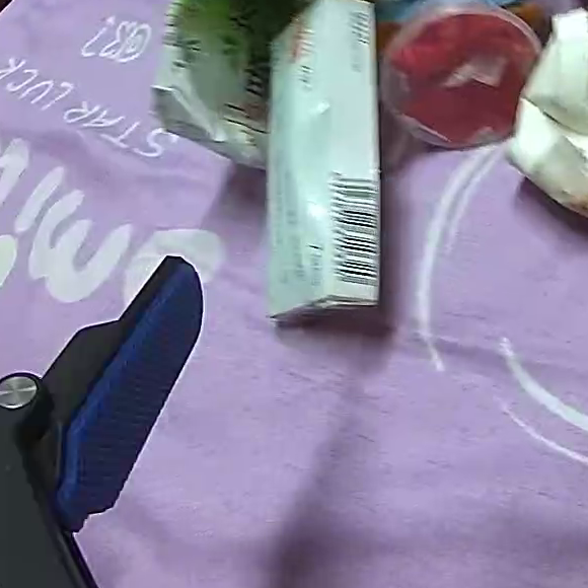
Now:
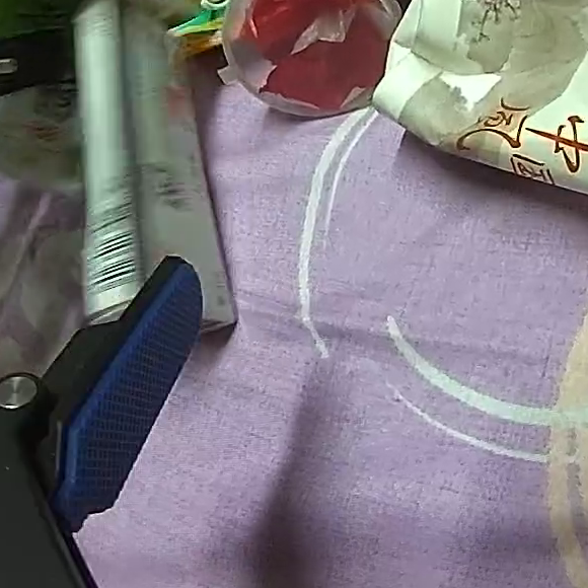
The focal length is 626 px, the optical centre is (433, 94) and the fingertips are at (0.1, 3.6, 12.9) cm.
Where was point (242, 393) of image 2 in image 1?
[356, 398]
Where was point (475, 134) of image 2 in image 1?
out of view
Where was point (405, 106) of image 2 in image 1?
[536, 163]
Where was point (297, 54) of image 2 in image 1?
[446, 88]
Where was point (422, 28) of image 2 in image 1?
[552, 89]
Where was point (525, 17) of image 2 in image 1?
out of view
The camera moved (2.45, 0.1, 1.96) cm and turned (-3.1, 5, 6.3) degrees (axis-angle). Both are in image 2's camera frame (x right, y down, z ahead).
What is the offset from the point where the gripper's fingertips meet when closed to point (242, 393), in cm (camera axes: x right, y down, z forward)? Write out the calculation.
Same point in image 1: (356, 398)
Lens distortion: too large to triangulate
Depth ≈ 15.4 cm
Right of the camera ≈ -5.3 cm
Down from the camera ≈ 8.3 cm
Offset = (right, down, depth) - fingertips = (-5.3, 8.3, 15.4) - (0.1, 3.6, 12.9) = (-5.4, 4.7, 2.5) cm
Would the fingertips close on that exact spot? no
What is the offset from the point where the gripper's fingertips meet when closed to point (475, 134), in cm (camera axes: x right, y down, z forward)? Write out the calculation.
Same point in image 1: out of view, so can't triangulate
Depth ≈ 15.9 cm
Right of the camera = (x - centre x) · depth / focal length = (475 - 433) · 15.9 / 626 = 1.1 cm
Down from the camera = (y - centre y) · depth / focal length = (134 - 94) · 15.9 / 626 = 1.0 cm
Offset = (right, down, depth) - fingertips = (1.1, 1.0, 15.9) - (0.1, 3.6, 12.9) = (1.0, -2.6, 3.0) cm
Would the fingertips close on that exact spot? no
